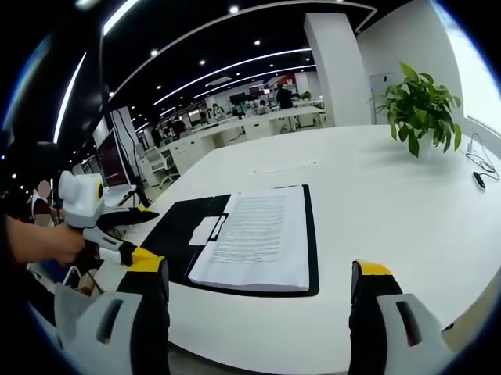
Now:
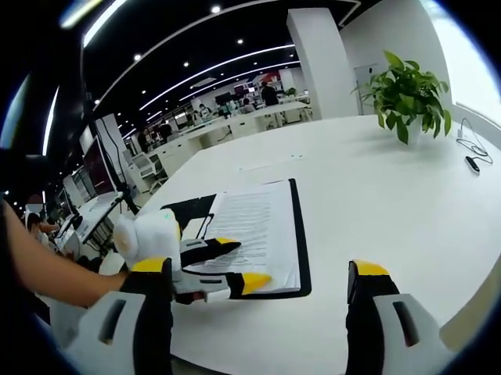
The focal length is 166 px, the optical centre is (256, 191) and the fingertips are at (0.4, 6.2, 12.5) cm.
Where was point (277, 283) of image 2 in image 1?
[287, 282]
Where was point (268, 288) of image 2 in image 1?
[278, 286]
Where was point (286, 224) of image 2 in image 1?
[299, 227]
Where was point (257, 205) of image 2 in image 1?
[271, 208]
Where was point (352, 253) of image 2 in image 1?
[359, 257]
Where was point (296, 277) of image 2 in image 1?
[305, 277]
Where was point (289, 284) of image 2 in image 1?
[298, 283]
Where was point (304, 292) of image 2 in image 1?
[312, 292]
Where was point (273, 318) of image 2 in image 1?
[281, 315]
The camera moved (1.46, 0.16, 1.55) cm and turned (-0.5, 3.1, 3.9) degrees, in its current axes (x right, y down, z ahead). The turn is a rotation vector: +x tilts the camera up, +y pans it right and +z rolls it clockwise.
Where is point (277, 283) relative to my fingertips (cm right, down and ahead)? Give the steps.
In image 1: (287, 282)
Lens distortion: too large to triangulate
Depth ≈ 20.4 cm
Right of the camera ≈ 2.8 cm
Down from the camera ≈ 12.8 cm
Offset = (right, down, depth) - fingertips = (2.8, 12.8, 20.4) - (0.4, 6.2, 12.5) = (2.4, 6.6, 7.9) cm
Between the fingers? no
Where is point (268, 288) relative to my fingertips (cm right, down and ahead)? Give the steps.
In image 1: (278, 286)
Lens distortion: too large to triangulate
Depth ≈ 20.4 cm
Right of the camera ≈ 1.6 cm
Down from the camera ≈ 13.6 cm
Offset = (right, down, depth) - fingertips = (1.6, 13.6, 20.4) - (0.4, 6.2, 12.5) = (1.2, 7.4, 7.9) cm
Between the fingers? no
